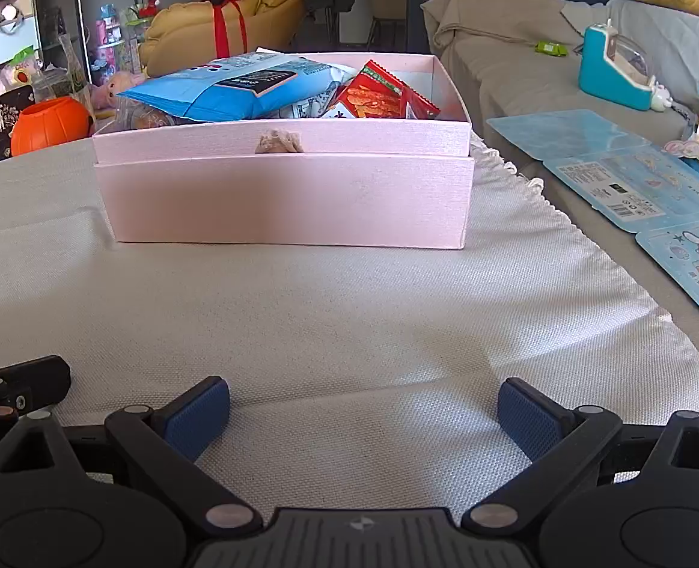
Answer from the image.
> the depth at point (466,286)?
0.203 m.
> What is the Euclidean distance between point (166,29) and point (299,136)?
1.750 m.
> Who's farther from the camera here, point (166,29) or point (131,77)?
Point (166,29).
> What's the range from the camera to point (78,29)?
2.083 m.
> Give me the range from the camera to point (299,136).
0.198 m.
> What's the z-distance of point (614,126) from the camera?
0.649 m.
